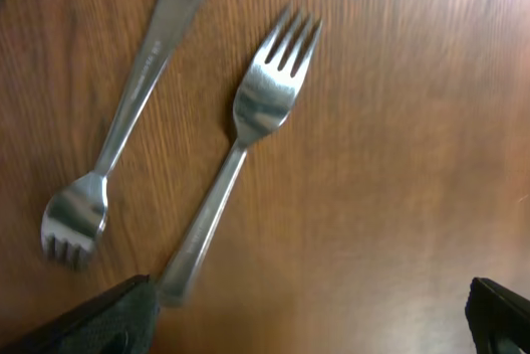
Q1. Once the picture is rotated 180 degrees, which would have the larger top-origin y pixel value, the fork at x=274, y=77 or the silver handle at x=183, y=269?
A1. the fork

Q2. Working rightmost-first in the camera view, which should be grasped before the other, the fork at x=274, y=77 or the silver handle at x=183, y=269?
A2. the fork

Q3. Told to pick the object farther left in the photo, which should the robot choose: the silver handle at x=183, y=269 or the fork at x=274, y=77?
A3. the silver handle

